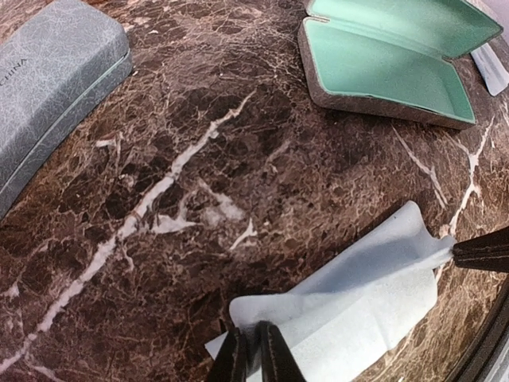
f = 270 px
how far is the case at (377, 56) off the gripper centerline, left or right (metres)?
Right: 0.096m.
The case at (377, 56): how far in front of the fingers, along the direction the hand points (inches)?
5.5in.
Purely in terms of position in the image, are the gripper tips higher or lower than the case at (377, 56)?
Lower.
